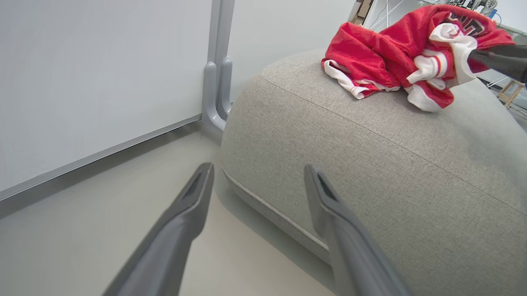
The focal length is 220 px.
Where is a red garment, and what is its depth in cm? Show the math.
Location: (410, 56)
Edge pixels: (332, 39), (484, 66)
Span in pixels = √((484 − 332)² + (66 − 39)²) = 154 px
Physical span ≈ 20.6 cm
Distance from the camera = focal length × physical span ÷ span in pixels = 220 × 20.6 ÷ 154 = 29.4 cm
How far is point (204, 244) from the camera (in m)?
0.46
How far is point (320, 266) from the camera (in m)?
0.48
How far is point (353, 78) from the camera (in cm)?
34.6
